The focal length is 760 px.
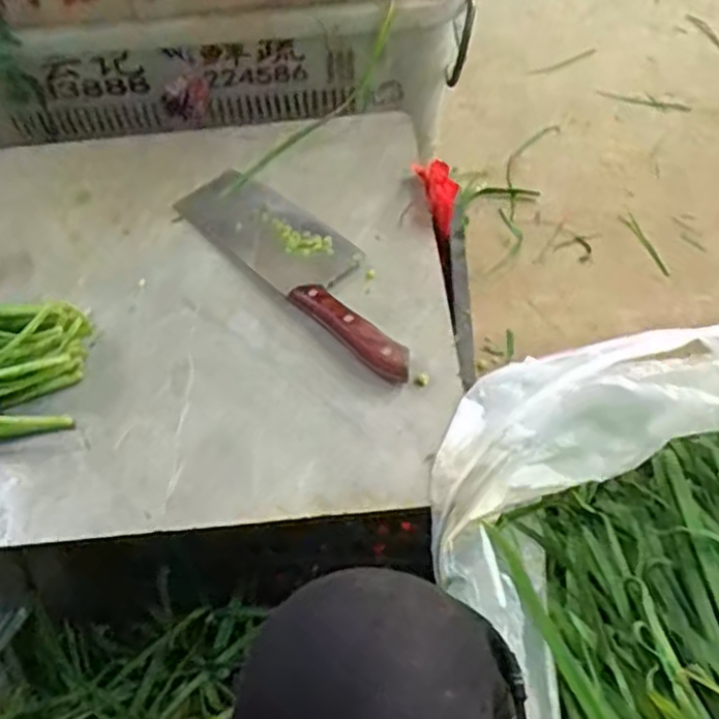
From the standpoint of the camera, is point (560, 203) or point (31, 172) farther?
point (560, 203)

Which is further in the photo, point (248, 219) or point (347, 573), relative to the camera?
point (248, 219)

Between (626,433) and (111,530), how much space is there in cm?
37.1

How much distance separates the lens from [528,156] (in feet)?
3.774

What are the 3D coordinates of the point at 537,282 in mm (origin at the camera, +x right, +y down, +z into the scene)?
(239, -103, 1025)

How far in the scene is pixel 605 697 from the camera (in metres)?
0.491

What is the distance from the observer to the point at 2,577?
603 mm

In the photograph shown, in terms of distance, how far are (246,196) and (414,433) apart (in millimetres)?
283

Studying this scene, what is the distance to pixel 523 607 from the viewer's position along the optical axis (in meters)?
0.514

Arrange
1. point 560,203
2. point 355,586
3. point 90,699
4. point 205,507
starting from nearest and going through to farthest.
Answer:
1. point 355,586
2. point 205,507
3. point 90,699
4. point 560,203

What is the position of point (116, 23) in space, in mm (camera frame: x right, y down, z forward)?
(-238, -329, 741)

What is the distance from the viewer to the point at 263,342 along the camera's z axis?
1.957 ft

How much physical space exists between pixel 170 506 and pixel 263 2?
0.526m

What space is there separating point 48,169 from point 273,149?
214 millimetres

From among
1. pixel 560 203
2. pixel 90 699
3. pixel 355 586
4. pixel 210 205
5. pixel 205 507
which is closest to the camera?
pixel 355 586

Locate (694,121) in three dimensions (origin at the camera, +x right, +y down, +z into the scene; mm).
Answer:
(513, -365, 1169)

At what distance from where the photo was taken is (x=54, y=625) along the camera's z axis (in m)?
0.653

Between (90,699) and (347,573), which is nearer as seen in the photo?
(347,573)

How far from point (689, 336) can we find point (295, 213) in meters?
0.332

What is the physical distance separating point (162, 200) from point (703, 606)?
0.539m

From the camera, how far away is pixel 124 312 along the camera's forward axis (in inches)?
24.60

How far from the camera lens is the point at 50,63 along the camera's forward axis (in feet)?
2.616

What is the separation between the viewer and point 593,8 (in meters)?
1.338
